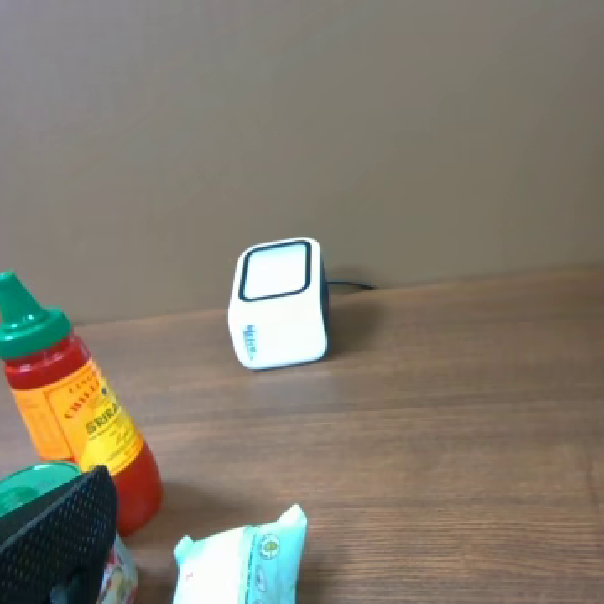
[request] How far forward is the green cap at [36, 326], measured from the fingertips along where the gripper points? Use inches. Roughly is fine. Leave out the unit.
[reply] 8
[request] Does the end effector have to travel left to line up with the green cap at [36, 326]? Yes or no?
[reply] Yes.
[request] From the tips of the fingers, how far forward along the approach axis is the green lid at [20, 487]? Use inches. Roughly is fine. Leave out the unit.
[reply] 6
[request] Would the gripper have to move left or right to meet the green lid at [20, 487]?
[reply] left
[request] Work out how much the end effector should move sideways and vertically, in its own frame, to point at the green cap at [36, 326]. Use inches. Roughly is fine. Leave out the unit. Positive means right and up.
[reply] -8, -3
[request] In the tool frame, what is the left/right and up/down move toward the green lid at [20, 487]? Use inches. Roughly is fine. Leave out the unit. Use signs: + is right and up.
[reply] -7, -5
